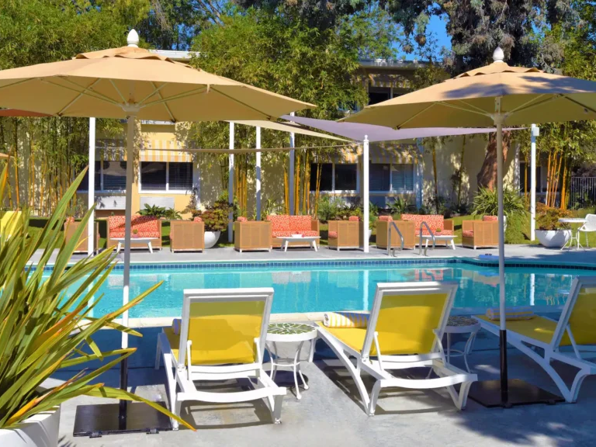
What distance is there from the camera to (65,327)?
2.64m

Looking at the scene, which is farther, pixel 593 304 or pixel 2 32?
pixel 2 32

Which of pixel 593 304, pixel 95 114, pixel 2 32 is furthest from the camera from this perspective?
pixel 2 32

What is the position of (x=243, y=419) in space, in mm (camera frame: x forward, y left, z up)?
(4228, 337, -1205)

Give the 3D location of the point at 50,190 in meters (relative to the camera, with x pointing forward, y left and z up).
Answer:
(19.05, 6.92, 0.92)

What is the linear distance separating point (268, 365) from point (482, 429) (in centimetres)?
139

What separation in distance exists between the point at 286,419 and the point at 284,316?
3056 millimetres

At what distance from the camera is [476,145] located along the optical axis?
2343cm

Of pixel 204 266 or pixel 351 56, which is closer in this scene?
pixel 204 266

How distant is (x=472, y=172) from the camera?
77.3 ft

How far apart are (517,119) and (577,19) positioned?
52.7 ft

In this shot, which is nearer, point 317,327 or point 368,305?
point 317,327

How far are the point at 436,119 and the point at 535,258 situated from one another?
367 inches

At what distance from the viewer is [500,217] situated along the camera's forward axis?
16.4 ft

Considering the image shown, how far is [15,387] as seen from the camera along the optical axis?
8.22ft

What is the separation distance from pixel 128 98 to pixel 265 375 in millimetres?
2254

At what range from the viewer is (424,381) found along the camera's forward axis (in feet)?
14.2

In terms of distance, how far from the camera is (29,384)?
2553 mm

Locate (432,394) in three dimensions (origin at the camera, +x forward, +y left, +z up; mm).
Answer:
(4827, -933, -1188)

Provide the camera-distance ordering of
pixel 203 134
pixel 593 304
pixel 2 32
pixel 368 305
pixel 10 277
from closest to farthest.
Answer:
pixel 10 277, pixel 593 304, pixel 368 305, pixel 2 32, pixel 203 134

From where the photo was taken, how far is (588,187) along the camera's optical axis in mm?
23222

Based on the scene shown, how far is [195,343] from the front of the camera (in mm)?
4251

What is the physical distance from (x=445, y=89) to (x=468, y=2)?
15936mm
